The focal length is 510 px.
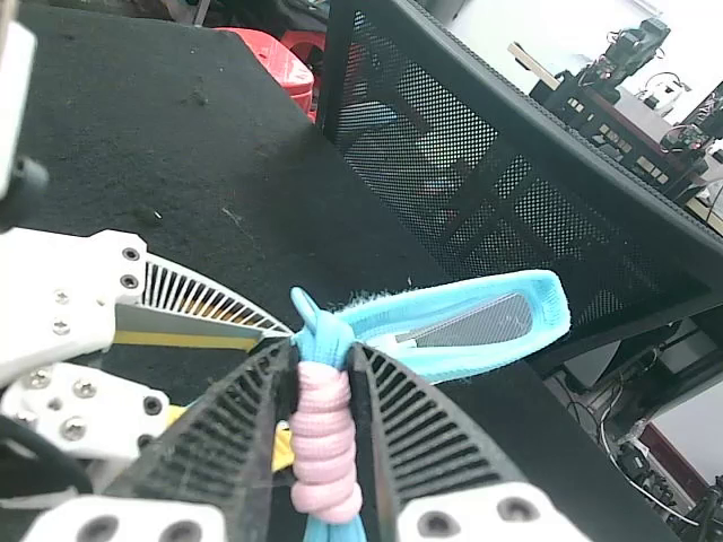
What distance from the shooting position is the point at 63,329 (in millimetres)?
122

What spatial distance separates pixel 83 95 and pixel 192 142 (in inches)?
4.08

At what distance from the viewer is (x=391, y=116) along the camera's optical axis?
53.5cm

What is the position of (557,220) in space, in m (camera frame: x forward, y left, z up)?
(0.463, -0.183, 0.040)

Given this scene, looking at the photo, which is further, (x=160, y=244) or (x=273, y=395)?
(x=160, y=244)

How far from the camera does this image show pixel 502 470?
0.083 meters

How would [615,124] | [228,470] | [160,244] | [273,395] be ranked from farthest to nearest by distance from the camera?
[615,124]
[160,244]
[273,395]
[228,470]

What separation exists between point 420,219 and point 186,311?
42.7cm

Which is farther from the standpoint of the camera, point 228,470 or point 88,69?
point 88,69

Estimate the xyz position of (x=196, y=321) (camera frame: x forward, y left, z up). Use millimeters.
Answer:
(169, 52, -19)

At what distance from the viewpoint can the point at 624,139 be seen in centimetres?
113.1

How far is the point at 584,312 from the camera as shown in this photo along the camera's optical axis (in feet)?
1.642

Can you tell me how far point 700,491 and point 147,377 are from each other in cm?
164.2

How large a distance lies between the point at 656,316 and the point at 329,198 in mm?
328

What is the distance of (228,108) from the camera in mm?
562

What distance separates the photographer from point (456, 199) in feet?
1.728

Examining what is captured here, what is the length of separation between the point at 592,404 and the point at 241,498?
1599 millimetres

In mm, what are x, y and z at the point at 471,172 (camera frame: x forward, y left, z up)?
(497, -113, 90)

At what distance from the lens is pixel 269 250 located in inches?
17.70

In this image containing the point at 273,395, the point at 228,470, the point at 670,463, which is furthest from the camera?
the point at 670,463

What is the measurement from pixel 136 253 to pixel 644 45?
1.215m

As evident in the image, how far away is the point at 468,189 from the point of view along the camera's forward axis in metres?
0.512

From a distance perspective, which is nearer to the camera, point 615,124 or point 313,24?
point 615,124
